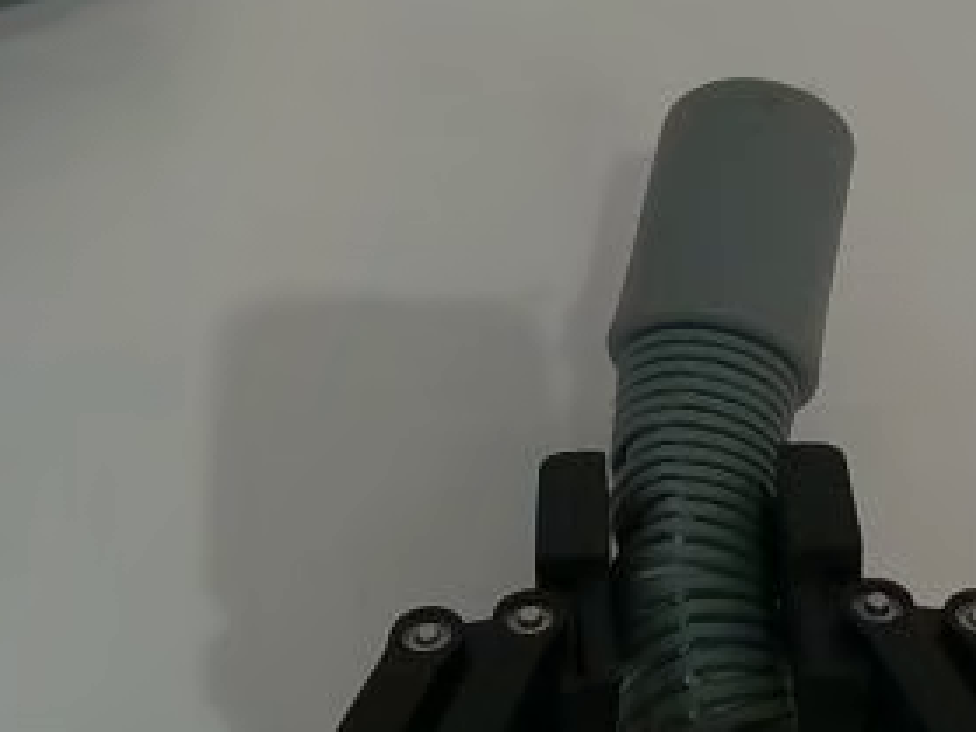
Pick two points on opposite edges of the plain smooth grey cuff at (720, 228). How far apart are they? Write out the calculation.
Real span: about 2.5 cm
Endpoints: (643, 210), (833, 256)
Span in pixels = sqrt((833 - 643)^2 + (256 - 210)^2) = 195 px
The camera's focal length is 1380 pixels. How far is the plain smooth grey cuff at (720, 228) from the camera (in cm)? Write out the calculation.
Depth = focal length * real span / span in pixels = 1380 * 2.5 / 195 = 17.7 cm
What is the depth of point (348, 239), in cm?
20.0
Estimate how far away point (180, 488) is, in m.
0.180
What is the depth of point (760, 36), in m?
0.224
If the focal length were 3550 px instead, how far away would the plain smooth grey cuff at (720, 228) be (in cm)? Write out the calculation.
Depth = focal length * real span / span in pixels = 3550 * 2.5 / 195 = 45.5 cm
